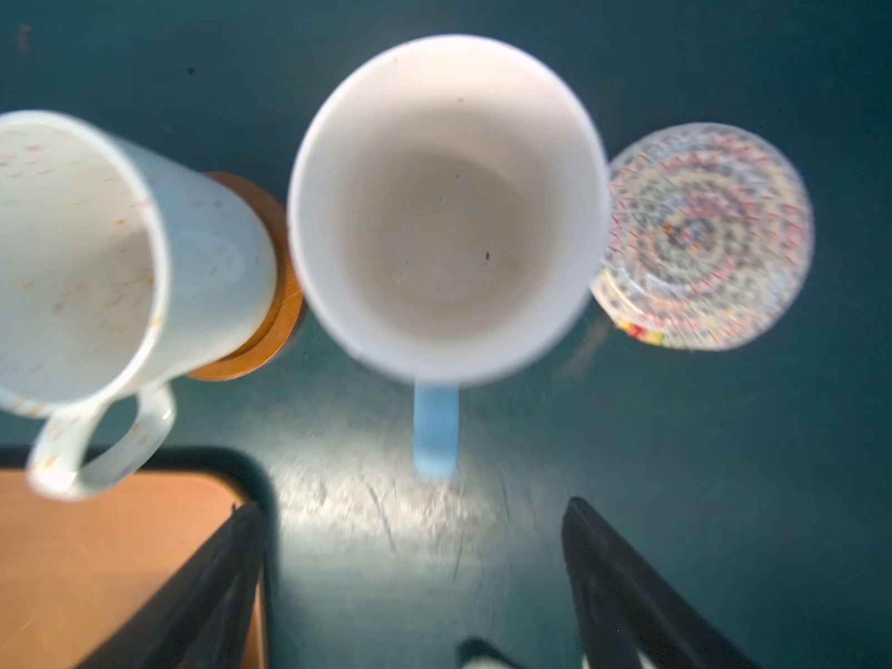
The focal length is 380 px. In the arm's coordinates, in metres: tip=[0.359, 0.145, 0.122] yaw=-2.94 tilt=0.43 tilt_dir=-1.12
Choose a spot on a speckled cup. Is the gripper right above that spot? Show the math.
Speckled cup: pixel (94, 272)
Where the gripper would land: (423, 394)
Offset right in the picture ≈ -0.146 m
Offset up in the picture ≈ 0.061 m
Picture right, in the arm's axes = (cos(yaw), sin(yaw)) = (cos(-2.94), sin(-2.94)) = (-0.980, -0.200)
Picture up, in the arm's axes = (-sin(yaw), cos(yaw)) = (0.200, -0.980)
Move = offset right × picture right + offset up × picture up = -0.146 × (-0.980, -0.200) + 0.061 × (0.200, -0.980) = (0.155, -0.031) m
Goal = tip + move = (0.359, 0.145) + (0.155, -0.031) = (0.514, 0.114) m
Distance to move = √(0.155² + (-0.031)²) = 0.158 m
Lined up (within 0.02 m)? 0.158 ≥ 0.02, so no
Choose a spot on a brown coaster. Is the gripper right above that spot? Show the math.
Brown coaster: pixel (280, 326)
Where the gripper would land: (423, 394)
Offset right in the picture ≈ -0.080 m
Offset up in the picture ≈ 0.036 m
Picture right, in the arm's axes = (cos(yaw), sin(yaw)) = (cos(-2.94), sin(-2.94)) = (-0.980, -0.200)
Picture up, in the arm's axes = (-sin(yaw), cos(yaw)) = (0.200, -0.980)
Move = offset right × picture right + offset up × picture up = -0.080 × (-0.980, -0.200) + 0.036 × (0.200, -0.980) = (0.086, -0.019) m
Goal = tip + move = (0.359, 0.145) + (0.086, -0.019) = (0.445, 0.126) m
Distance to move = √(0.086² + (-0.019)²) = 0.088 m
Lined up (within 0.02 m)? 0.088 ≥ 0.02, so no
